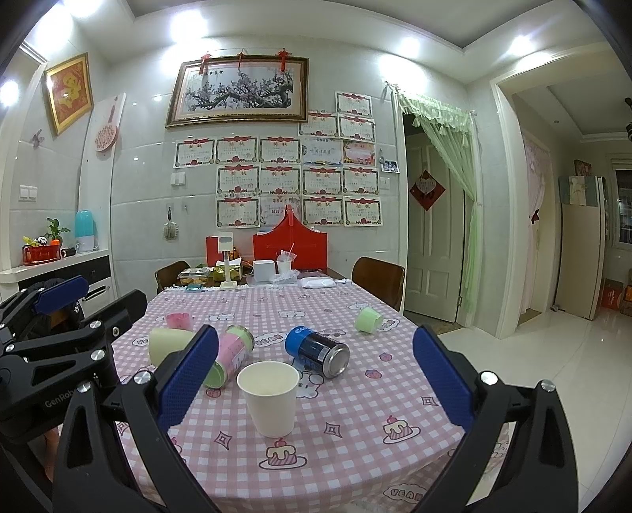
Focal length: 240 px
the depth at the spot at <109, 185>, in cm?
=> Somewhere near 121.9 cm.
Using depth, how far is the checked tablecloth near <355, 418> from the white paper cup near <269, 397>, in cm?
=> I'd say 14.4 cm.
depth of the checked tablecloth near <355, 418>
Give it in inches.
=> Estimated at 11.3 in.
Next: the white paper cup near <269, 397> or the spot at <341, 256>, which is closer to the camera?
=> Going with the white paper cup near <269, 397>.
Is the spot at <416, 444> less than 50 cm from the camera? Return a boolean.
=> true
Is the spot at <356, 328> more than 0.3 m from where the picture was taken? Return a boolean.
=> true
